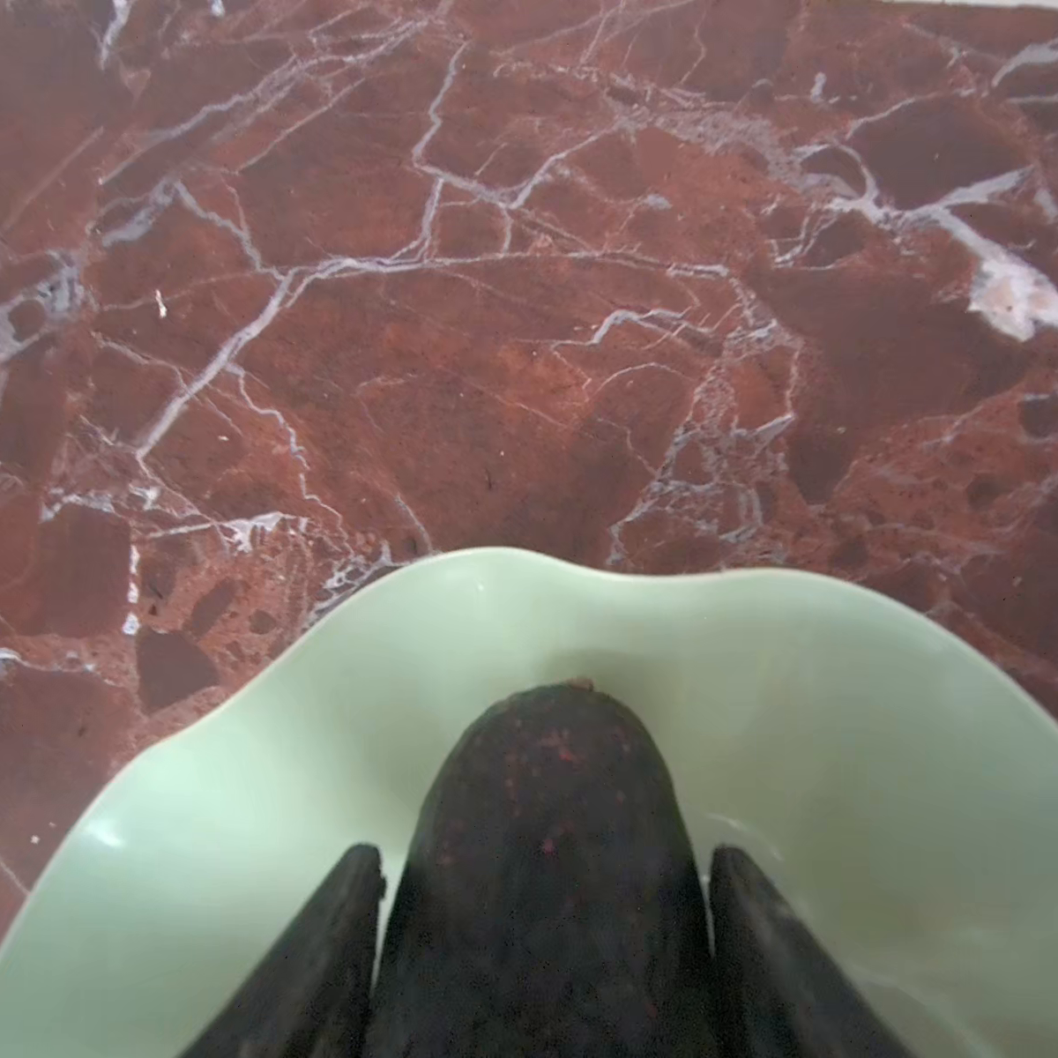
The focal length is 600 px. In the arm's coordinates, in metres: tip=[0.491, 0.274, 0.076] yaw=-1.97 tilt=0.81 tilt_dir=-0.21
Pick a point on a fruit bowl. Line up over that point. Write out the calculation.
Fruit bowl: pixel (1026, 923)
Going straight down, the gripper lands at: (530, 872)
Offset right in the image ≈ 0.077 m
Offset up in the image ≈ -0.008 m
Image right, in the arm's axes = (cos(yaw), sin(yaw)) = (cos(-1.97), sin(-1.97)) = (-0.389, -0.921)
Image up, in the arm's axes = (-sin(yaw), cos(yaw)) = (0.921, -0.389)
Move = offset right × image right + offset up × image up = 0.077 × (-0.389, -0.921) + (-0.008) × (0.921, -0.389) = (-0.037, -0.068) m
Goal = tip + move = (0.491, 0.274) + (-0.037, -0.068) = (0.454, 0.206) m
Length of the move = √((-0.037)² + (-0.068)²) = 0.077 m
Lined up before the move (within 0.02 m)? 0.077 ≥ 0.02, so no
